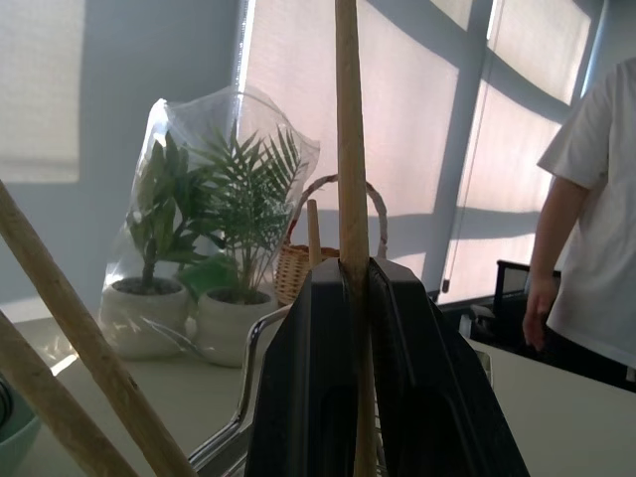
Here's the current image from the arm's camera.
In terms of distance to the camera, between the spot at pixel column 277, row 170 and the spot at pixel column 614, row 187 the larger belongs to the spot at pixel column 614, row 187.
Of the spot at pixel column 596, row 151 and the spot at pixel column 261, row 270, the shallower in depth is the spot at pixel column 261, row 270.
Measured point to point, the spot at pixel column 190, row 241 and the spot at pixel column 596, row 151 are 91.0 cm apart.
